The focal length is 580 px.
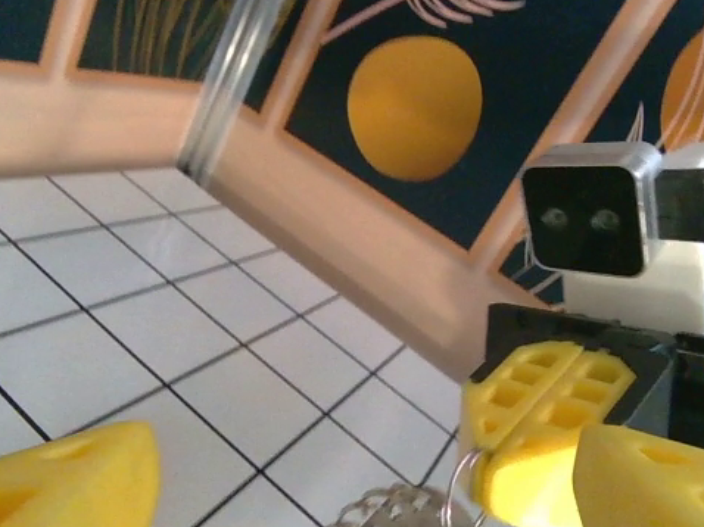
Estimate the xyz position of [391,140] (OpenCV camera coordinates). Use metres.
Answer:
(0.050, -0.158, 0.742)

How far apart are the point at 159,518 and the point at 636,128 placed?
579mm

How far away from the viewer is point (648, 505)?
0.240ft

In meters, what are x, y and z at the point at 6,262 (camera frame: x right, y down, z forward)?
(-0.290, -0.001, 0.489)

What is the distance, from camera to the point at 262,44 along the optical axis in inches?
31.01

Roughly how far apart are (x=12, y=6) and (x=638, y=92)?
0.62 metres

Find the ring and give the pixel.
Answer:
(457, 493)

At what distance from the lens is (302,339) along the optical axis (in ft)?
1.97

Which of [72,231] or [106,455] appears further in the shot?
[72,231]

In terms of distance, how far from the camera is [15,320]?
442mm

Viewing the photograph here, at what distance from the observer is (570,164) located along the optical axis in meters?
0.19

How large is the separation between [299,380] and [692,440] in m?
0.39

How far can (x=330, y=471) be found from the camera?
46.5 cm

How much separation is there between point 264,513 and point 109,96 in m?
0.51

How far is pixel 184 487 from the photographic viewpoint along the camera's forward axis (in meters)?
0.39

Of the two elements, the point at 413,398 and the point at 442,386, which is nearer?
the point at 413,398

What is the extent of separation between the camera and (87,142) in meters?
0.69
